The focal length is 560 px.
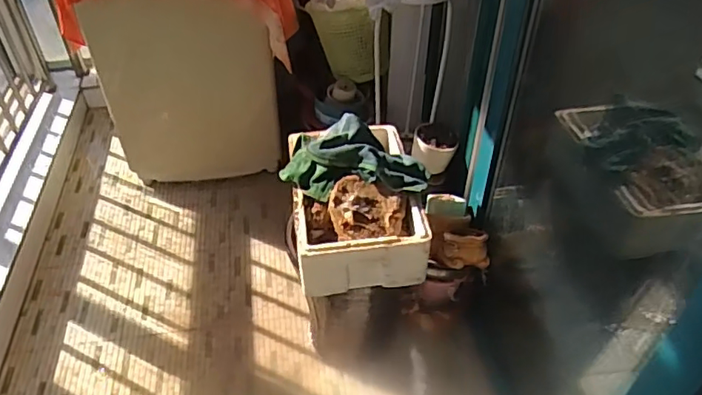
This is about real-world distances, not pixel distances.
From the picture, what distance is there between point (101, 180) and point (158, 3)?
784 millimetres

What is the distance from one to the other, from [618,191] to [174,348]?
1186mm

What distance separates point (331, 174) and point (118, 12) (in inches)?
35.53

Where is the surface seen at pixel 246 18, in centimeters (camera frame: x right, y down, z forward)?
(-30.8, -52.8, 163.5)

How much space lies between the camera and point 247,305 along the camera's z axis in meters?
1.64

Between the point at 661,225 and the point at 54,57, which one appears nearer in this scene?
the point at 661,225

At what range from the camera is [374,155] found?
46.20 inches

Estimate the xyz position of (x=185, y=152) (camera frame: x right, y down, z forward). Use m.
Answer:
(-0.578, -0.159, 1.940)

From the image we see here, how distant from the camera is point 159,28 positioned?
166.0 cm

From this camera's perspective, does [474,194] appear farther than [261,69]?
No

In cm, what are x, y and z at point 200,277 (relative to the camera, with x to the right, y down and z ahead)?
(-45.3, 24.1, 166.9)

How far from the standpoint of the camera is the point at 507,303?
137.9cm

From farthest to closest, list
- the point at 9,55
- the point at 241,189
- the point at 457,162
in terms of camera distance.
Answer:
the point at 9,55, the point at 241,189, the point at 457,162

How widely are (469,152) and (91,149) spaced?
1577mm

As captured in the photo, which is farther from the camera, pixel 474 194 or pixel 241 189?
pixel 241 189

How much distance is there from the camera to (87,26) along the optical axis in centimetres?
161.2

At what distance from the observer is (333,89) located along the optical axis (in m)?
1.70

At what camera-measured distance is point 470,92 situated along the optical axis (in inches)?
55.50

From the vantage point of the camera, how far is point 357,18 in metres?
1.58

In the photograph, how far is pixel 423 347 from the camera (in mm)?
1505

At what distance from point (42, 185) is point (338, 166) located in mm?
1278

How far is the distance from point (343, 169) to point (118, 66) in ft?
3.21

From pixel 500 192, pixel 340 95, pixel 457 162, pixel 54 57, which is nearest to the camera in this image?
pixel 500 192
